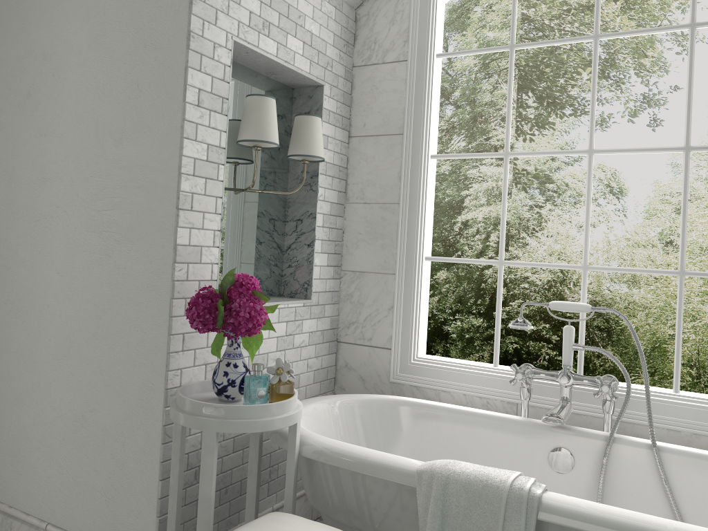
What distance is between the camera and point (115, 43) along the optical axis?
250 centimetres

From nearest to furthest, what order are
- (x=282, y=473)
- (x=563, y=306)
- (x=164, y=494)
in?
(x=164, y=494)
(x=563, y=306)
(x=282, y=473)

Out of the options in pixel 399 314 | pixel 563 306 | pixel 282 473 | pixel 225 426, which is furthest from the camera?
pixel 399 314

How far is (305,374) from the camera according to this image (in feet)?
10.0

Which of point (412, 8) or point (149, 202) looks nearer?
point (149, 202)

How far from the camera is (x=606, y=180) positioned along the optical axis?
7463 millimetres

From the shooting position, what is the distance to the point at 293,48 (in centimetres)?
287

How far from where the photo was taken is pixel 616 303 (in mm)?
7341

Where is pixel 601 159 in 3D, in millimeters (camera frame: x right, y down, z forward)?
(3026, -984, 7501)

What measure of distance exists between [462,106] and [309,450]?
23.1ft

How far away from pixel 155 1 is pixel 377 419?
199cm

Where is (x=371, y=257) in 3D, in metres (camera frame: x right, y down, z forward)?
(0.09, 0.09, 3.24)

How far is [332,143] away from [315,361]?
113 centimetres

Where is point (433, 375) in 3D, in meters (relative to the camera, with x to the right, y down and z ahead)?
(0.39, 0.67, 3.03)

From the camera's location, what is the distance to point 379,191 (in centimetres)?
323

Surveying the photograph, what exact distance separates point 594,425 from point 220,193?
6.16 ft

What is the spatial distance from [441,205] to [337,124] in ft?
17.8

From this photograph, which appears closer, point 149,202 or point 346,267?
point 149,202

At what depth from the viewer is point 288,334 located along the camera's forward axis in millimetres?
2920

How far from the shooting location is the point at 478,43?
8.35m

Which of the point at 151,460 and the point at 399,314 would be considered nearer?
the point at 151,460

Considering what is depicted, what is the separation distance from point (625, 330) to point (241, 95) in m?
6.06

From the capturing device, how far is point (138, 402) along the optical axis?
2334 mm
